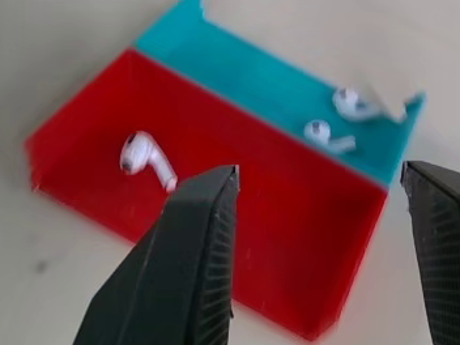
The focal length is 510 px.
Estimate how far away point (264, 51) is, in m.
0.322
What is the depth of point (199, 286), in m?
0.064
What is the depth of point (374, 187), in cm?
24.4
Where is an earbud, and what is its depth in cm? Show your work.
Location: (141, 153)
Edge pixels: (123, 146), (173, 170)
Size in pixels = √((173 - 123)² + (170 - 146)²) = 55 px
Physical size ≈ 2.6 cm
Depth = focal length · physical size / size in pixels = 510 · 2.6 / 55 = 24.1 cm
